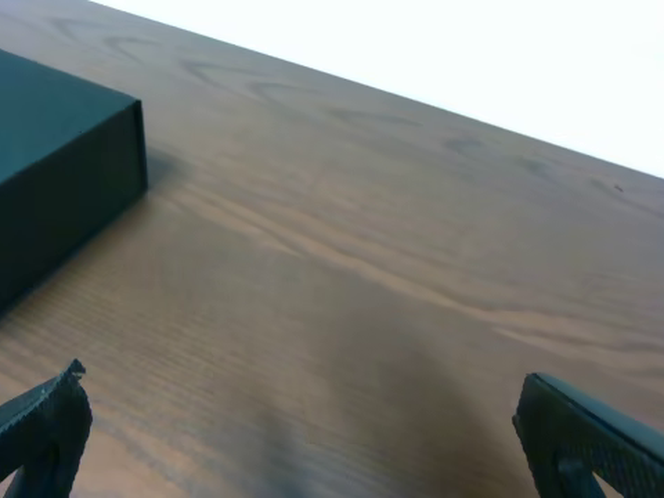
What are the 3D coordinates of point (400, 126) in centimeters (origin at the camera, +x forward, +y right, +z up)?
(53.1, 7.9, 14.3)

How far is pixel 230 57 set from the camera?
1.899 feet

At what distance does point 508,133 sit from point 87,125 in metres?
0.488

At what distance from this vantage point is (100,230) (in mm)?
315

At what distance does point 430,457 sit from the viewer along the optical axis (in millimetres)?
252

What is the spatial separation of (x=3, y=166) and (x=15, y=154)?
0.013 metres

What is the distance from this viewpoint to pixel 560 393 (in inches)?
3.41

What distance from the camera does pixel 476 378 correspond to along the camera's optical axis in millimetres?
297

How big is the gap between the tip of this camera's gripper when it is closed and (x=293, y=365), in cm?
18.4

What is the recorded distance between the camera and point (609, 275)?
40.6cm

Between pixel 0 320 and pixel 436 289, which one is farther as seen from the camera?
pixel 436 289

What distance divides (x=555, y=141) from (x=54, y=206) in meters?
0.567

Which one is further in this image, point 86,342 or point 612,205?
point 612,205

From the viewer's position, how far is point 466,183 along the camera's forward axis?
46.9 centimetres

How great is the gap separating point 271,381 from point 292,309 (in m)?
0.056

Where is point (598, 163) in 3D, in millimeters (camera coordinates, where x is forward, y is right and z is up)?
(567, 322, 104)

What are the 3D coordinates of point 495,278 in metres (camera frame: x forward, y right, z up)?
(0.372, 0.131, -0.024)

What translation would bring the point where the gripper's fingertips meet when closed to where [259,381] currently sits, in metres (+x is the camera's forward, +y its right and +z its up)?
(0.167, -0.036, -0.043)

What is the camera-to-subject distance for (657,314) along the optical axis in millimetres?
382

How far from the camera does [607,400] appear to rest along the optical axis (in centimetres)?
30.7

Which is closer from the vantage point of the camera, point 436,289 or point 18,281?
point 18,281

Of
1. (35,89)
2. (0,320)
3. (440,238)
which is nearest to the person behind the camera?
(0,320)

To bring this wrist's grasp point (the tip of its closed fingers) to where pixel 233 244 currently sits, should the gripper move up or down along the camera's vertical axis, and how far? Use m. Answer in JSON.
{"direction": "up", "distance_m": 0.038}

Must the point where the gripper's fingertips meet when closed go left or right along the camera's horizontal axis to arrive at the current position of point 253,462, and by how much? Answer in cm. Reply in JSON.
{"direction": "left", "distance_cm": 3.3}

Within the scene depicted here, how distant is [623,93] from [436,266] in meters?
0.361

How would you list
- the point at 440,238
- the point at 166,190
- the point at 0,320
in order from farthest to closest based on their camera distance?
the point at 440,238 → the point at 166,190 → the point at 0,320
